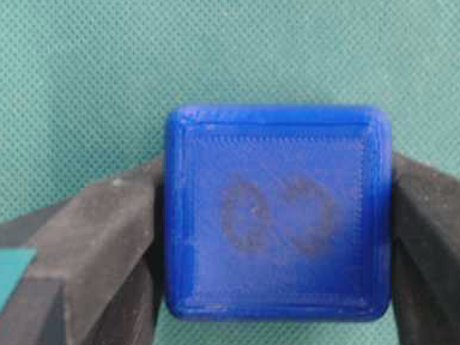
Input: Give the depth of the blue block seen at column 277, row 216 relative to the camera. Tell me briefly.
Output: The camera is separated from the blue block seen at column 277, row 216 by 5.2 in.
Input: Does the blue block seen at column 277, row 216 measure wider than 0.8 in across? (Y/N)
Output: Y
